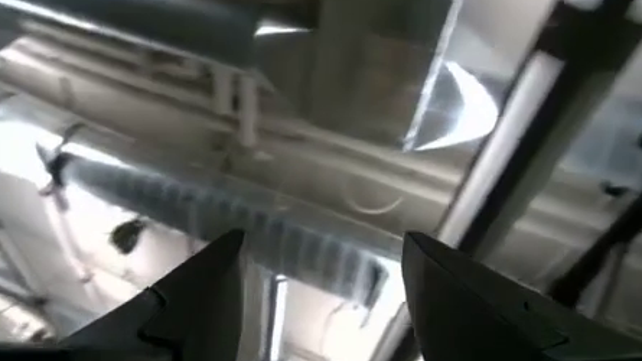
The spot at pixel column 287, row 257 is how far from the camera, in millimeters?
3160 mm.
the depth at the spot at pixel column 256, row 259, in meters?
I'd say 3.281 m.
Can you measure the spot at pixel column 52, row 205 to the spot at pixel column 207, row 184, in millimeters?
Around 1788 mm, point to point.
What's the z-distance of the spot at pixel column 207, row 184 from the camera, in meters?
The depth is 3.041 m.
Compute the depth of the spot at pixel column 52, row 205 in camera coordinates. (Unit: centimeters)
I'd estimate 387.9 cm.
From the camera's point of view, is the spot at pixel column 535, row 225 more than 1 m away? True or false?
true
